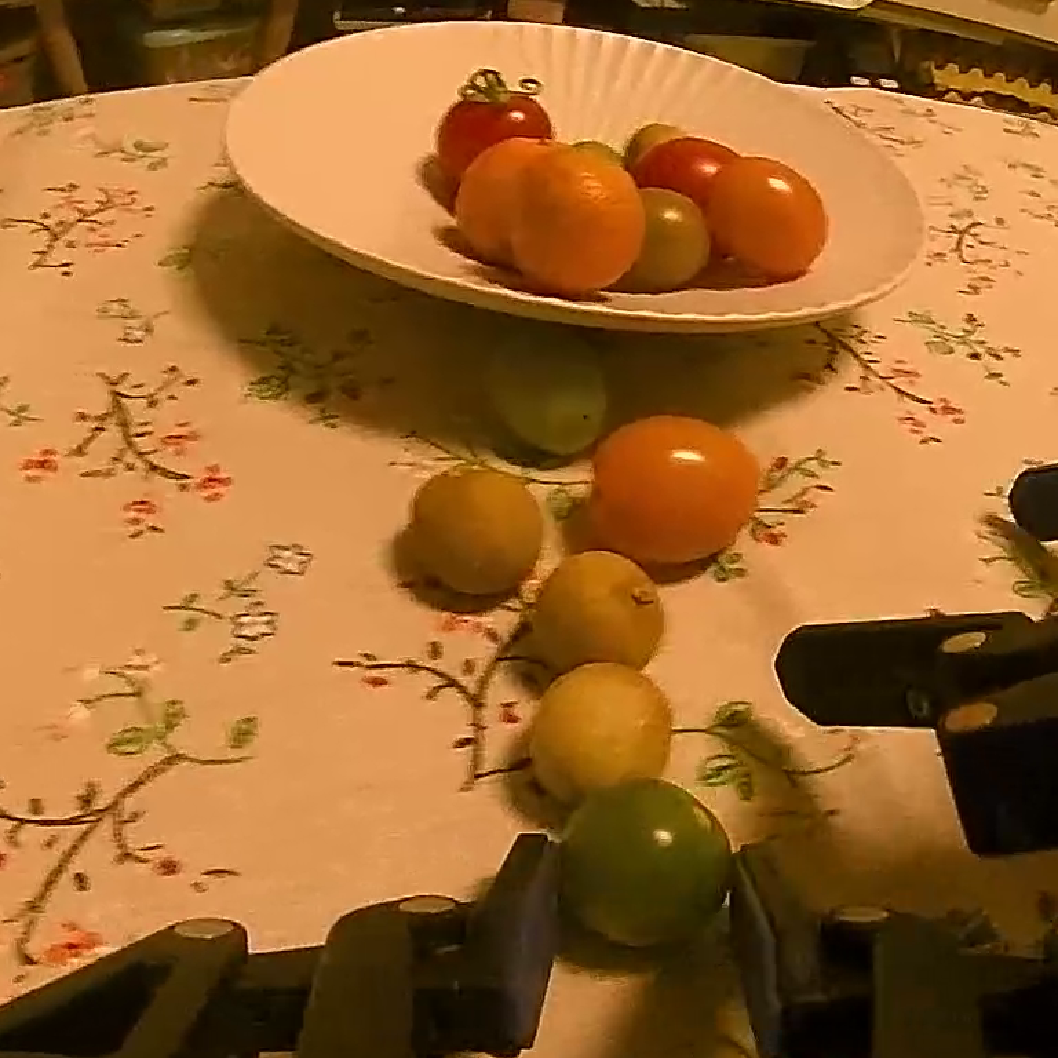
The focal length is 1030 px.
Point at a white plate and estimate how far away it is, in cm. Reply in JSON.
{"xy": [316, 142], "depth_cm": 27.0}
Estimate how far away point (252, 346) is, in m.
0.248
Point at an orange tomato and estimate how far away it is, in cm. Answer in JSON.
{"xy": [674, 489], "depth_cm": 21.1}
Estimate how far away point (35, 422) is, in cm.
21.9
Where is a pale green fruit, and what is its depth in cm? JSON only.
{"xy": [546, 393], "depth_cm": 23.2}
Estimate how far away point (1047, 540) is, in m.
0.238
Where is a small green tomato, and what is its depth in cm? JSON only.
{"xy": [646, 875], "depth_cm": 15.1}
